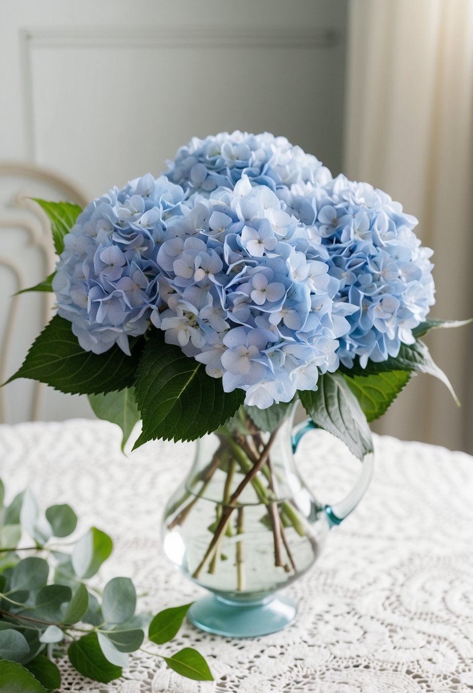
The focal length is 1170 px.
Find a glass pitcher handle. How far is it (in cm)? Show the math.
Pixel: (356, 490)
Endpoints: (303, 421), (356, 506)
Size in pixels = √((356 - 303)² + (506 - 421)²) = 100 px
Real size ≈ 8.9 cm
Depth = focal length × real size / size in pixels = 1170 × 8.9 / 100 = 104.1 cm
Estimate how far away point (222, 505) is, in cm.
101.9
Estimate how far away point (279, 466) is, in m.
1.04
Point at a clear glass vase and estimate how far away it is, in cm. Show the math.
Pixel: (248, 526)
Endpoints: (227, 634), (288, 407)
Size in pixels = √((288 - 227)² + (634 - 407)²) = 235 px
Real size ≈ 20.6 cm
Depth = focal length × real size / size in pixels = 1170 × 20.6 / 235 = 102.6 cm
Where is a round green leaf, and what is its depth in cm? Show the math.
Pixel: (91, 552)
Endpoints: (77, 575), (103, 532)
Size in pixels = √((103 - 77)² + (575 - 532)²) = 50 px
Real size ≈ 4.4 cm
Depth = focal length × real size / size in pixels = 1170 × 4.4 / 50 = 103.0 cm
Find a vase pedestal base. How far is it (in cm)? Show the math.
Pixel: (242, 615)
Endpoints: (188, 615), (295, 615)
Size in pixels = 295 - 188 = 107 px
Real size ≈ 9.6 cm
Depth = focal length × real size / size in pixels = 1170 × 9.6 / 107 = 105.0 cm
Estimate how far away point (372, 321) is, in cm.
90.4
